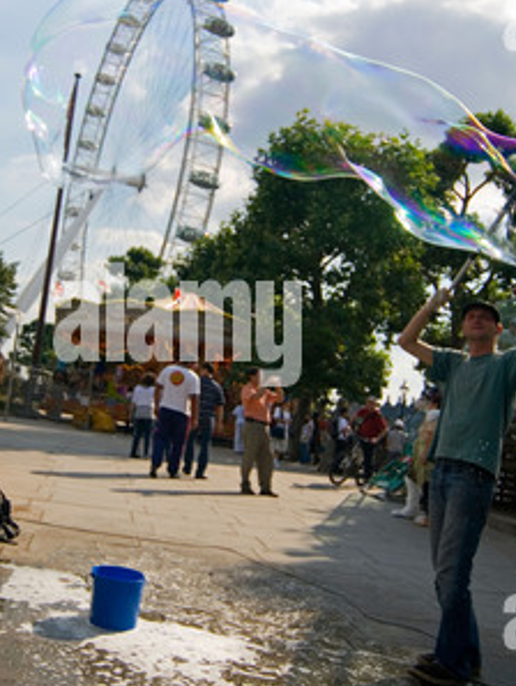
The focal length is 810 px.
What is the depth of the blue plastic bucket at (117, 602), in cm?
381.2
